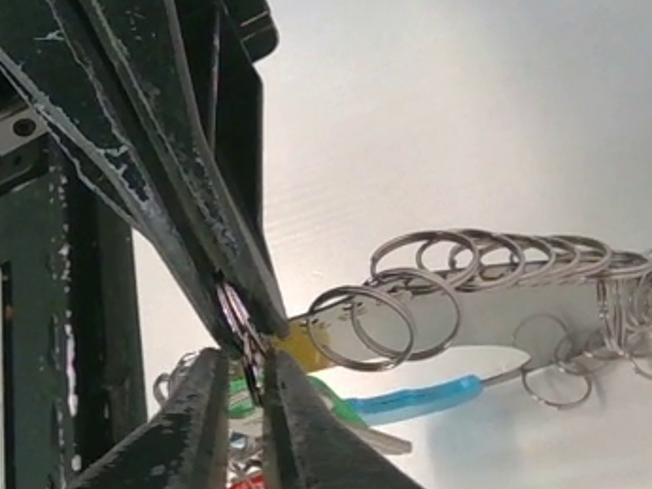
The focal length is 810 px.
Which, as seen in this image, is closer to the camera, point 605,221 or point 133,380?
point 605,221

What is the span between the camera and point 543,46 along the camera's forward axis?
34.4cm

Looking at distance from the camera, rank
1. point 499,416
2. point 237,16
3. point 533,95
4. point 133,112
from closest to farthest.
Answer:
point 133,112, point 237,16, point 499,416, point 533,95

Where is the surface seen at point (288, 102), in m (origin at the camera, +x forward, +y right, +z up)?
(0.389, -0.019, 0.067)

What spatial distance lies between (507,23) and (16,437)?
30.1cm

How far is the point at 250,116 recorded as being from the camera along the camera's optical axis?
0.197 metres

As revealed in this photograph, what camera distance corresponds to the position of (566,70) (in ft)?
1.100

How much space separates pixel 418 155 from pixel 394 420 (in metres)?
0.112

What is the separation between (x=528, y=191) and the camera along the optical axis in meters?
0.325

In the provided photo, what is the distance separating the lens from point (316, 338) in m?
0.164

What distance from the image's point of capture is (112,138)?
15.0 cm

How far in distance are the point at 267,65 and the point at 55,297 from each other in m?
0.160

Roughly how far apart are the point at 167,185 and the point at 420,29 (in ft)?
0.805

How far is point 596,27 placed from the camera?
0.336 metres

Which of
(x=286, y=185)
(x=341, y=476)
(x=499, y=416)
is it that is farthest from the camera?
(x=286, y=185)

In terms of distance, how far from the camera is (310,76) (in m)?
0.388

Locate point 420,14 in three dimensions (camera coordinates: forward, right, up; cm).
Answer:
(37.4, 4.1, 10.3)

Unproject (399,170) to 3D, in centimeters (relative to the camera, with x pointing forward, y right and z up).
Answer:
(35.1, 3.0, 3.1)

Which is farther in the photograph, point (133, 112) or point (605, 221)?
point (605, 221)

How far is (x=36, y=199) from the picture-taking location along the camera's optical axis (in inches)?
17.27

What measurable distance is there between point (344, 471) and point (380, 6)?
32.6 cm

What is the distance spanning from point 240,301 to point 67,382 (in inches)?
10.40

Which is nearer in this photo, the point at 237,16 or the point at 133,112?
the point at 133,112
